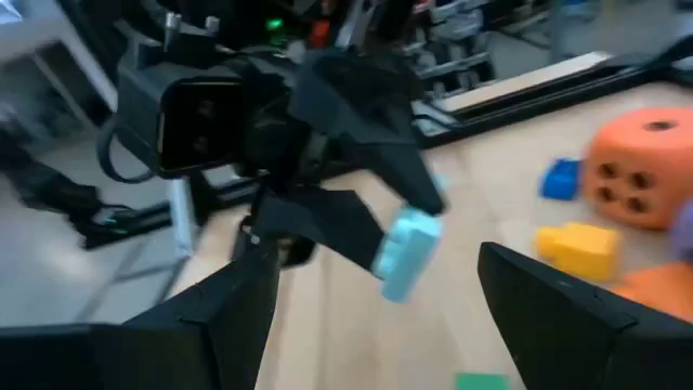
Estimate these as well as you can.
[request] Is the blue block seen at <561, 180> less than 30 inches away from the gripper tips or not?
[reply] Yep.
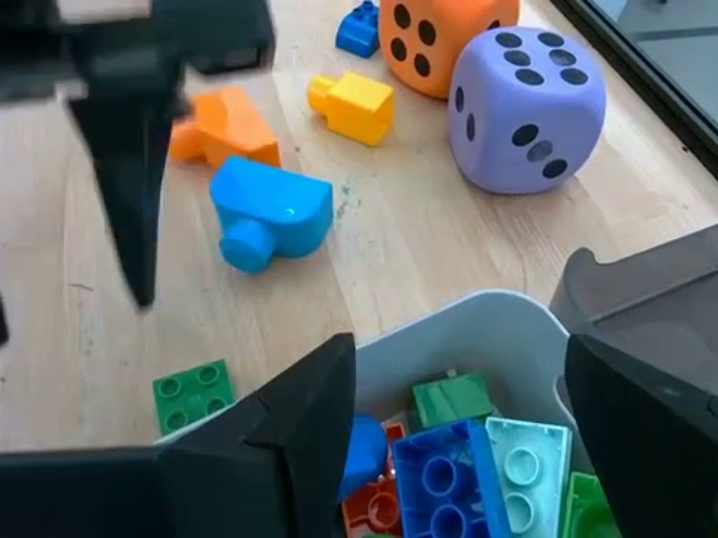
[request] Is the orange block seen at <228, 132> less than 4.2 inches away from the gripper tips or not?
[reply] Nope.
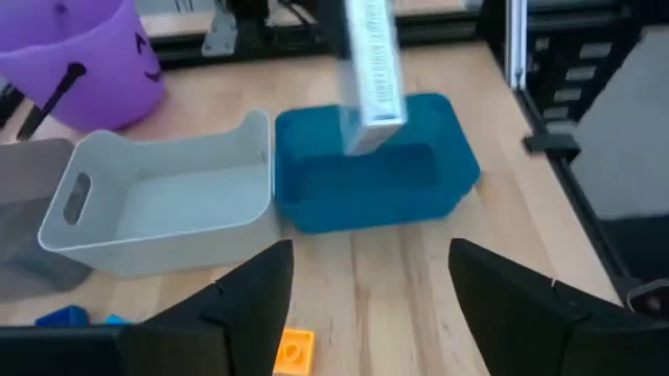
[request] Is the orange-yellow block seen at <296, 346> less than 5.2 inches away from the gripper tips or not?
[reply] Nope.
